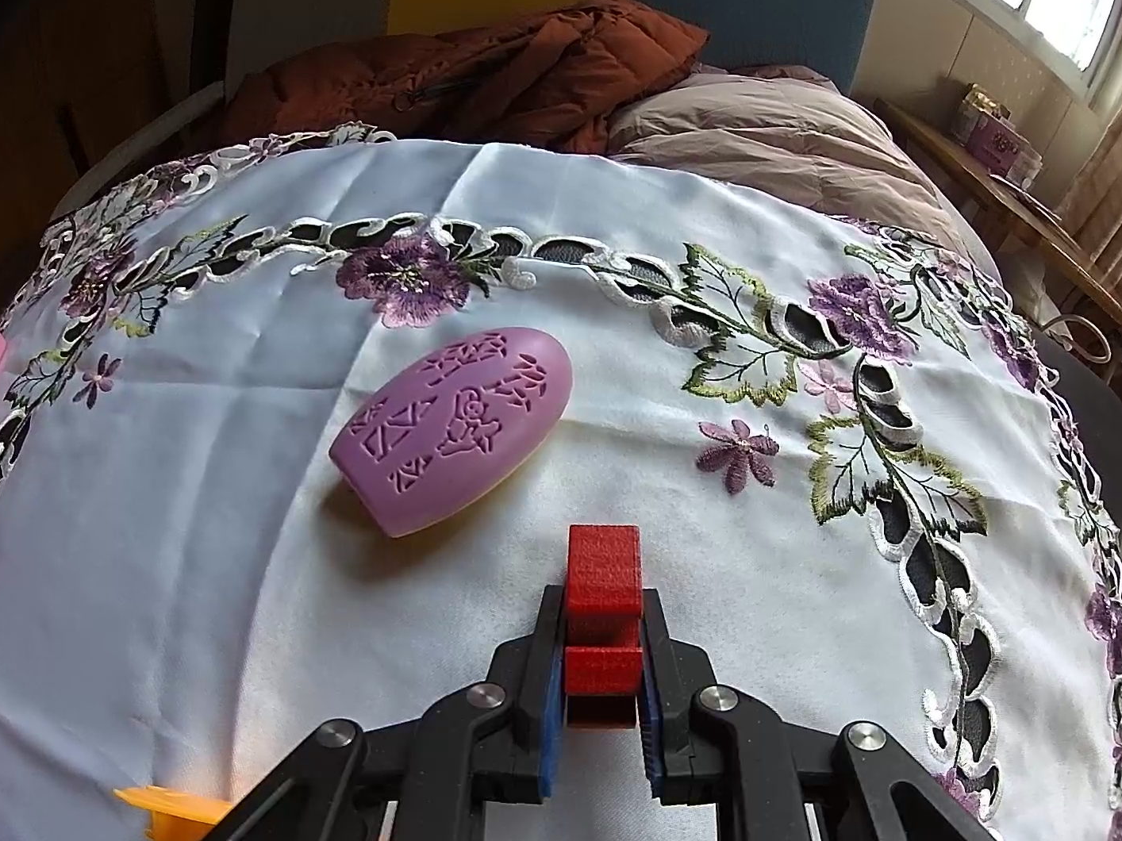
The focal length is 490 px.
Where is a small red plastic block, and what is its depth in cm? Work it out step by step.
Location: (602, 570)
Edges: (566, 585), (641, 586)
Apparent size = √((641 - 566)² + (586 - 585)²) = 75 px
True size ≈ 1.6 cm
Distance from the camera = focal length · true size / apparent size = 490 · 1.6 / 75 = 10.5 cm
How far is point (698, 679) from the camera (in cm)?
8.8
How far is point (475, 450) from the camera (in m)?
0.119
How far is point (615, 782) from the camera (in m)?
0.102
